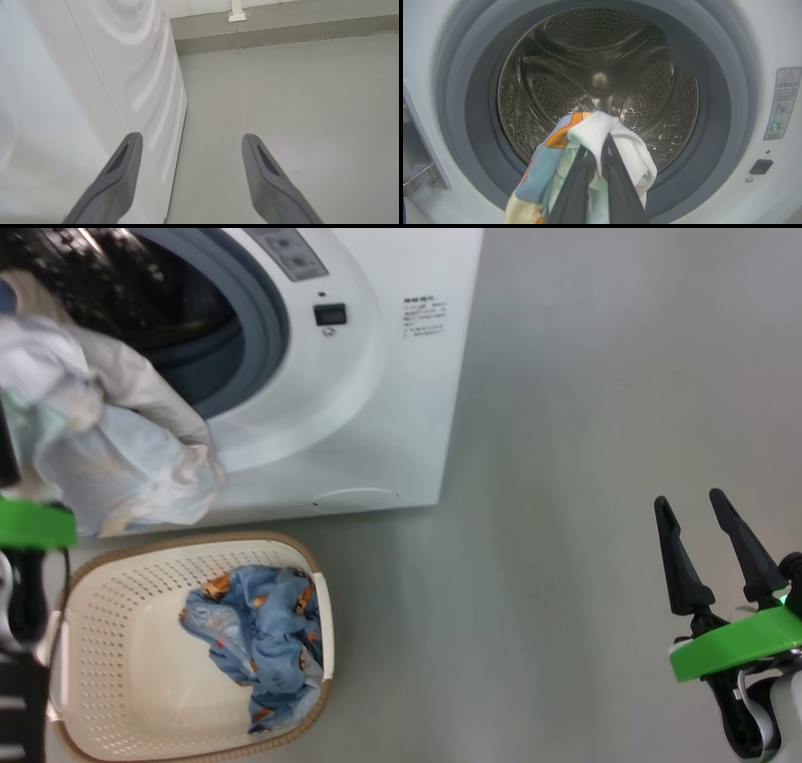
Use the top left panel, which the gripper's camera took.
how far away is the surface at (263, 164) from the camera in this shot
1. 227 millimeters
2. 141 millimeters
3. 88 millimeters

3. 88 millimeters

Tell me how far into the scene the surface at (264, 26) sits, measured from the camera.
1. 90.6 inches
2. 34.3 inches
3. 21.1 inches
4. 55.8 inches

2. 34.3 inches

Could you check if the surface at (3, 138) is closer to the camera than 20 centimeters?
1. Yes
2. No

2. No

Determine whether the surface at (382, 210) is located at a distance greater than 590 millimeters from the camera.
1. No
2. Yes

1. No

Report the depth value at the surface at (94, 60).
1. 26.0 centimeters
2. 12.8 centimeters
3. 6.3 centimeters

1. 26.0 centimeters

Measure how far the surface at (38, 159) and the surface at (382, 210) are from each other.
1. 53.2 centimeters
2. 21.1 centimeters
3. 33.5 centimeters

1. 53.2 centimeters

